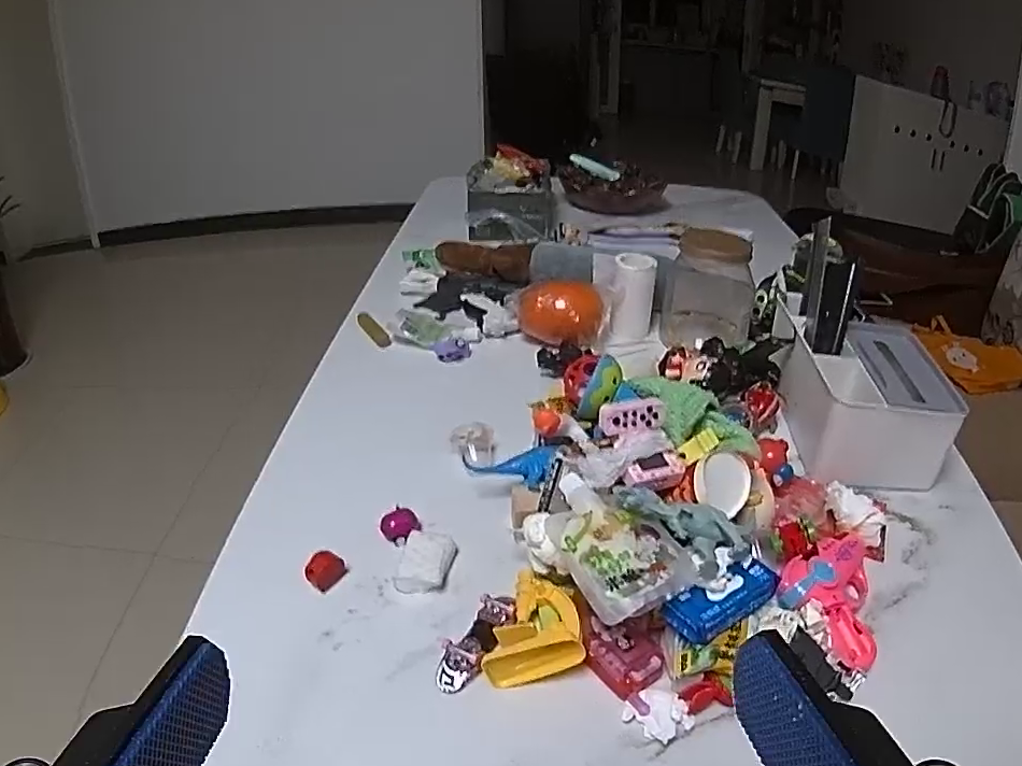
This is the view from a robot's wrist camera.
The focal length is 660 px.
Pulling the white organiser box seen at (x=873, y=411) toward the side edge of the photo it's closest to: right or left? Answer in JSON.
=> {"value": "right"}
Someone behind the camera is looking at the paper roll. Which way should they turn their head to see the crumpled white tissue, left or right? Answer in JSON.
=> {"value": "left"}
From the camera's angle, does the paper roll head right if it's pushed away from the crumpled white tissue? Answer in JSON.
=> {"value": "yes"}
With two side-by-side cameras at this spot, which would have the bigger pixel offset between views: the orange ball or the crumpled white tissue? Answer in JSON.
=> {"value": "the crumpled white tissue"}
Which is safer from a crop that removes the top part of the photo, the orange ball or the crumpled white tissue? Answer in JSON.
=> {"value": "the crumpled white tissue"}
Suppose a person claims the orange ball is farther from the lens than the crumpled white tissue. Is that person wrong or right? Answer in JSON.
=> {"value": "right"}
